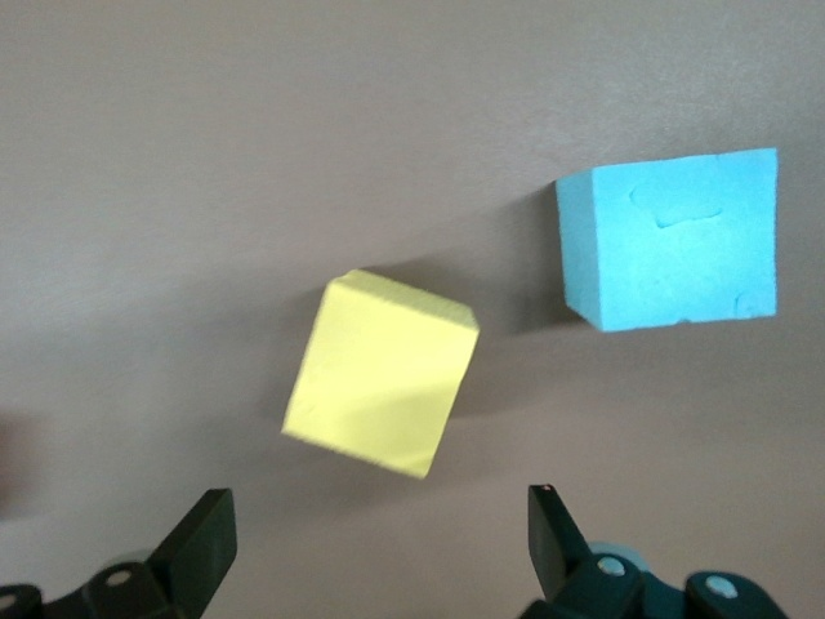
If crop_x is updated from the blue block @ (668,241)'s center x to the yellow block @ (391,344)'s center x, does the crop move toward the right or left?
(A) right
(B) left
Answer: B
If the camera had to face the blue block @ (668,241) squarely, which way would it rotate, right or left?
(A) right
(B) left
Answer: A
If the items were listed from top to bottom as they appear in the image, would the blue block @ (668,241) come after the yellow block @ (391,344)?
(A) no
(B) yes
Answer: A
